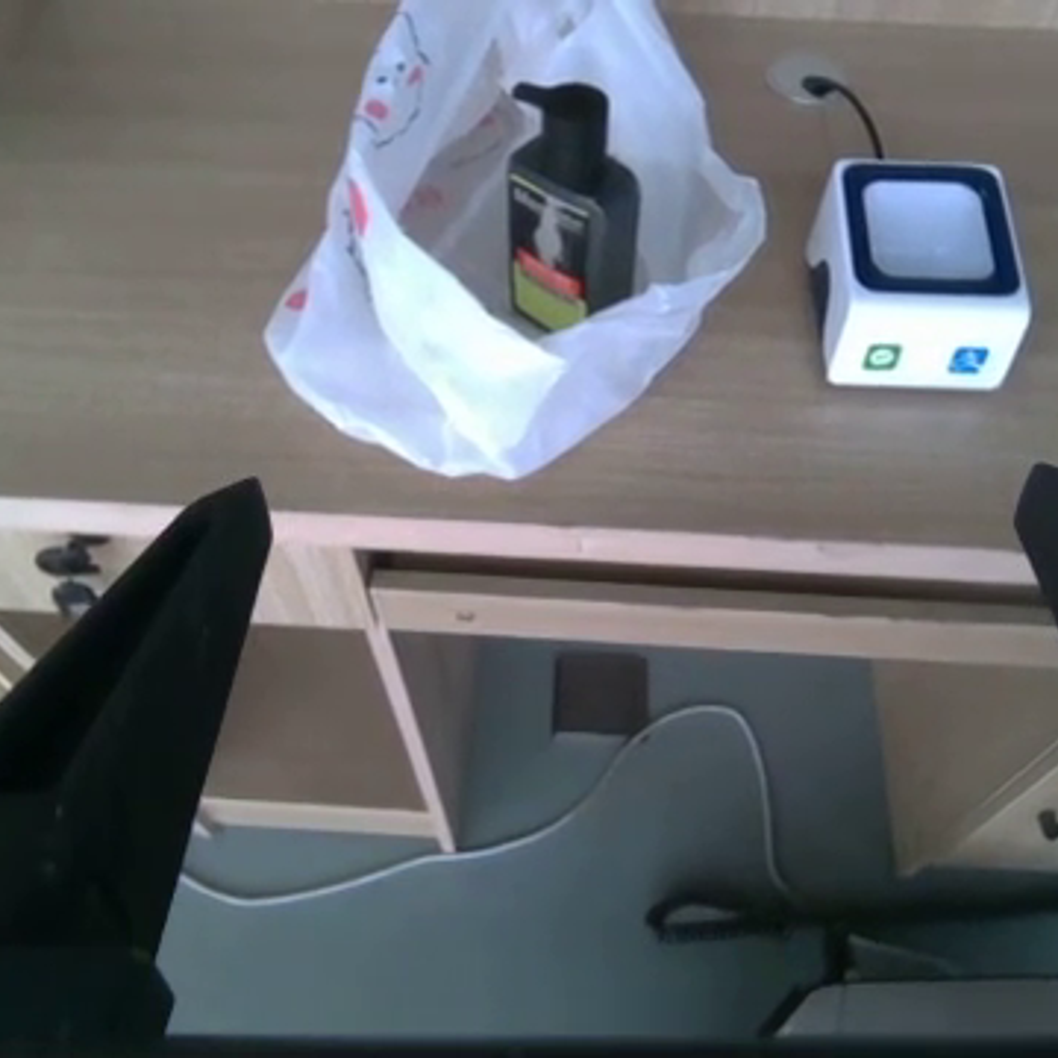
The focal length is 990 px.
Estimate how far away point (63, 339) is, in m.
0.525
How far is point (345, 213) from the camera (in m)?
0.488
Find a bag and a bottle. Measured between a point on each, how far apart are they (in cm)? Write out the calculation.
Bag: at (404, 351), depth: about 44.0 cm
Bottle: at (571, 186), depth: about 44.6 cm
Gap in the image plane: about 10.7 cm
Depth gap = 44.6 - 44.0 = 0.6 cm
Straight-line distance = sqrt(gap in the image plane^2 + depth gap^2) = sqrt(10.7^2 + 0.6^2) = 10.7 cm
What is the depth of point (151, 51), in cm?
68.1
